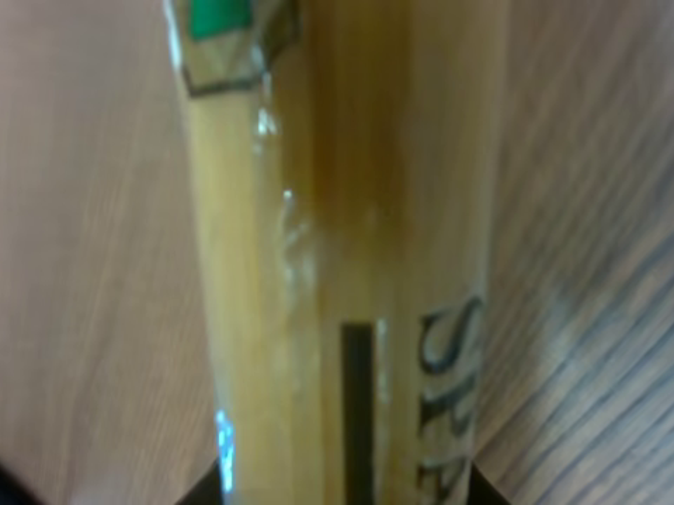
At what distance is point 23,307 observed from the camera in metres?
0.313

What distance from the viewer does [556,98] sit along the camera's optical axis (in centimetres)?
14.5

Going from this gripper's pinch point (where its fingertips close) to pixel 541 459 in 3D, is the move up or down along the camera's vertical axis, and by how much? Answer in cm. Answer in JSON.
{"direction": "down", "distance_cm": 4.6}

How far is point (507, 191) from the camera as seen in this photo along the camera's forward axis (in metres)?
0.158

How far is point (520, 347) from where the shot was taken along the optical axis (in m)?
0.168

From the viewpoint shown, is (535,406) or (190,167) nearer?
(535,406)

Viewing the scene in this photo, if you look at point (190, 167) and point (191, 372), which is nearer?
point (190, 167)

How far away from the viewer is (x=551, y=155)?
15.0 cm

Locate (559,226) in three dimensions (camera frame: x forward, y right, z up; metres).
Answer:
(0.153, 0.076, 0.009)

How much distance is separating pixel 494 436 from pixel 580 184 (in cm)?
10.3

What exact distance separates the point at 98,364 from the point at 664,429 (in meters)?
0.295

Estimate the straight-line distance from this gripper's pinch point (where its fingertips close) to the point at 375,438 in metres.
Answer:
0.044

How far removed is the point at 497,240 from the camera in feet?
0.534

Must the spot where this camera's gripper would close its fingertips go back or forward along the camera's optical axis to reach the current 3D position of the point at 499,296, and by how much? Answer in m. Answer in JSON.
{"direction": "forward", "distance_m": 0.073}

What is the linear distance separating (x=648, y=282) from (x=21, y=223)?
337 mm

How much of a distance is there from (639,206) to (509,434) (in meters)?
0.098

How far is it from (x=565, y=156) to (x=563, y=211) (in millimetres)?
18

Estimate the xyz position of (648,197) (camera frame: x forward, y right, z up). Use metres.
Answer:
(0.140, 0.097, 0.017)

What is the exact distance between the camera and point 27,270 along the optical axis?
0.301 metres

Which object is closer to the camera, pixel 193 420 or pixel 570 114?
pixel 570 114

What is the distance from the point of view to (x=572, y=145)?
0.146 metres

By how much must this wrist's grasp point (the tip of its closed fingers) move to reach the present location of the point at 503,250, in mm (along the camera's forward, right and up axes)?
(68, 59, 35)

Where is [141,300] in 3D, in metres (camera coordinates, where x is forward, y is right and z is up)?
(0.257, -0.110, -0.027)

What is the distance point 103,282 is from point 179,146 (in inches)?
4.09

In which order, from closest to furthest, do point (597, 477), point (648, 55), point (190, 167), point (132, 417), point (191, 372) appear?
point (648, 55)
point (597, 477)
point (190, 167)
point (191, 372)
point (132, 417)

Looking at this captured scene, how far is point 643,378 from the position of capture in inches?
5.97

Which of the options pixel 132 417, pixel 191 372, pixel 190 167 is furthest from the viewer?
pixel 132 417
